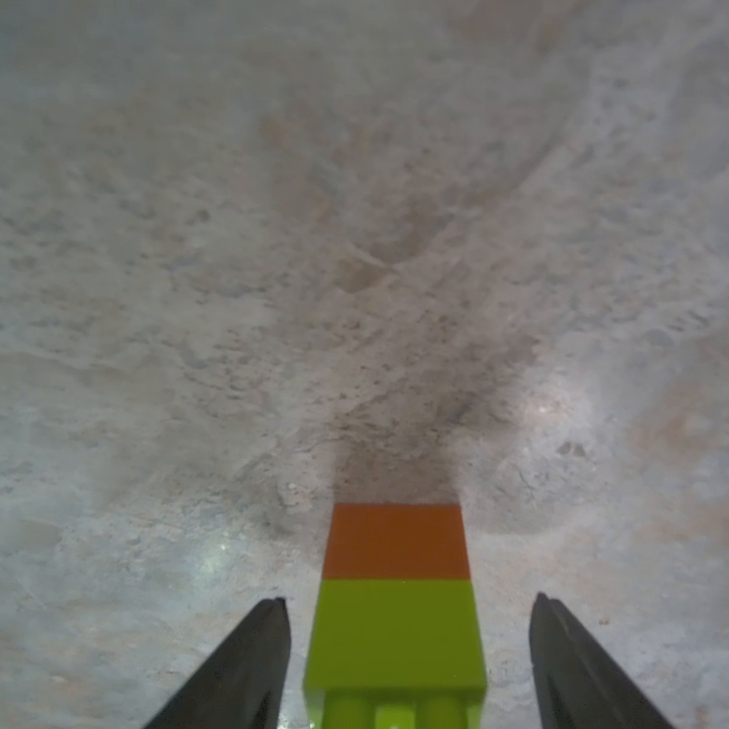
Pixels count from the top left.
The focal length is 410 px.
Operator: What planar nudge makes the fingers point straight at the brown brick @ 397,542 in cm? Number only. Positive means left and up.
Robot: (+0.3, +1.9)
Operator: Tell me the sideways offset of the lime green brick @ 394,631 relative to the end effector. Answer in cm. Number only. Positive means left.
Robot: +0.3
